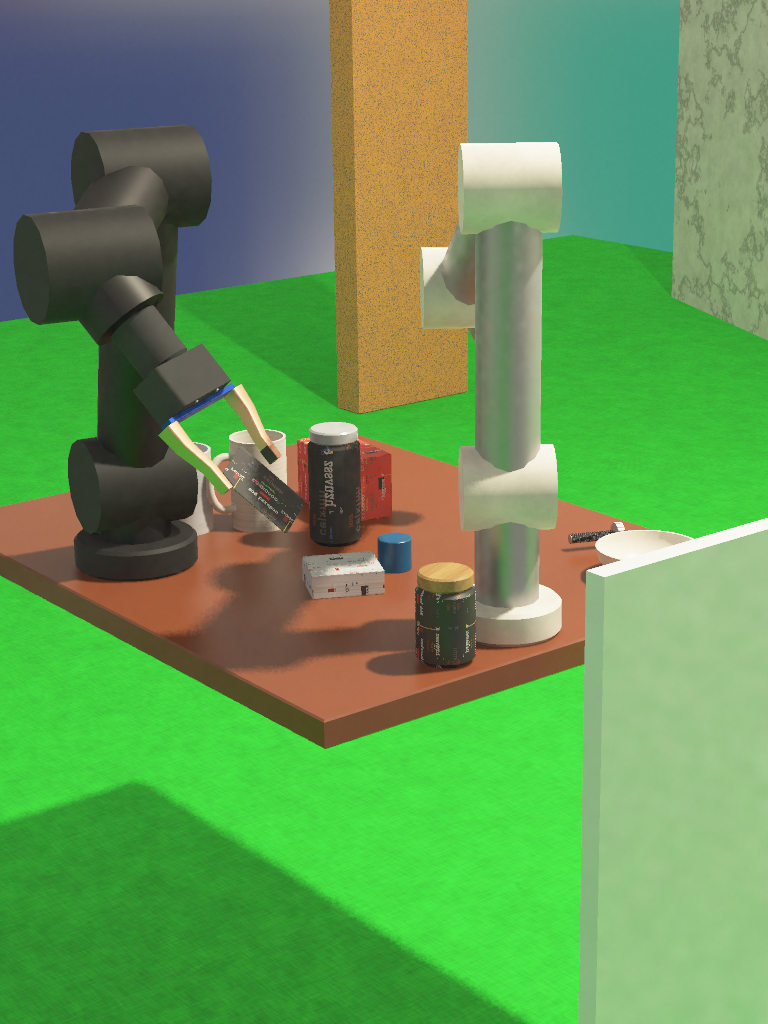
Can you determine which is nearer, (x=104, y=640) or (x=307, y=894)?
(x=307, y=894)

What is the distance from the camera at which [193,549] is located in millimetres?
2255

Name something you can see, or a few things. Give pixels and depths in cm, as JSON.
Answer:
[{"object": "box", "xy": [343, 575], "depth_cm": 214.7}, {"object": "jar", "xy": [334, 484], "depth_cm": 229.3}]

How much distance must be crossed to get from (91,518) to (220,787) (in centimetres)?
104.5

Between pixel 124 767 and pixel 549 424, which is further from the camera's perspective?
pixel 549 424

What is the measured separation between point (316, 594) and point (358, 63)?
3.28 meters

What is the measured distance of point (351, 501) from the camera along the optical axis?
2307mm

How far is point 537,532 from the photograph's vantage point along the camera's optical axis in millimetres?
2012

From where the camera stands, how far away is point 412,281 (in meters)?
5.45

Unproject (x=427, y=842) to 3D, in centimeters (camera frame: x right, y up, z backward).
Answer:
(6.6, -49.8, -297.0)

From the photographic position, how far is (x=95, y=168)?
2.03 m

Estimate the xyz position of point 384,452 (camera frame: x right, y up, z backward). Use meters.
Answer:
(0.001, 0.073, -2.419)

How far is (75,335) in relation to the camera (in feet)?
21.30

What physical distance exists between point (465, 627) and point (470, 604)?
0.076 feet

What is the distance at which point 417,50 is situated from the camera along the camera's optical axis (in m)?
5.28

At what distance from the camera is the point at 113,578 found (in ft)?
7.26

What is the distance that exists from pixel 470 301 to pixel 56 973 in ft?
3.70

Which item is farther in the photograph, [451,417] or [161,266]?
[451,417]
